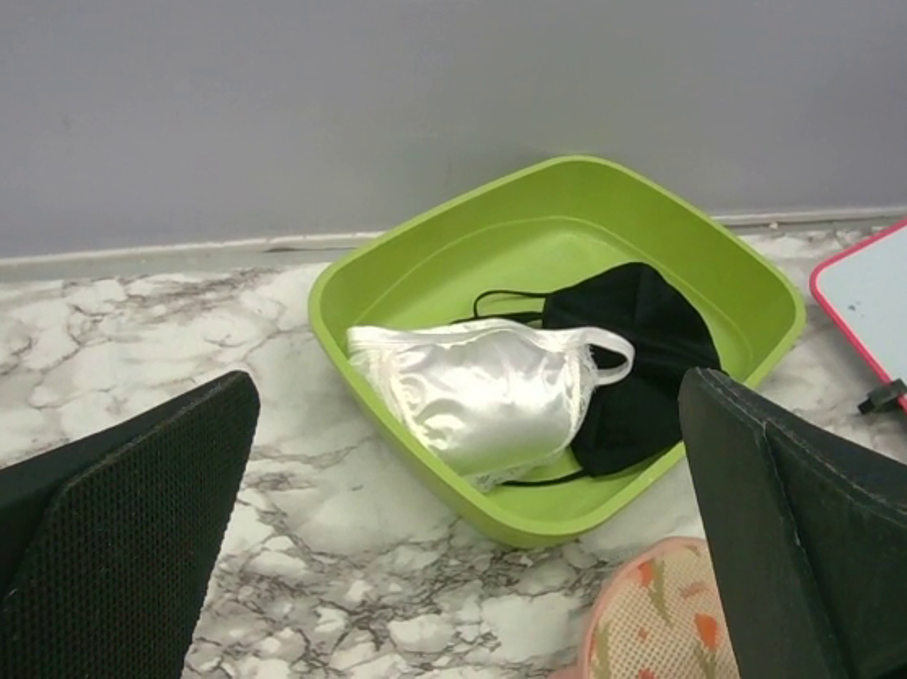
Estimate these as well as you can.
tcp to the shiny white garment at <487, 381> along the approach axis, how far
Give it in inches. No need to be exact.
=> 7 inches forward.
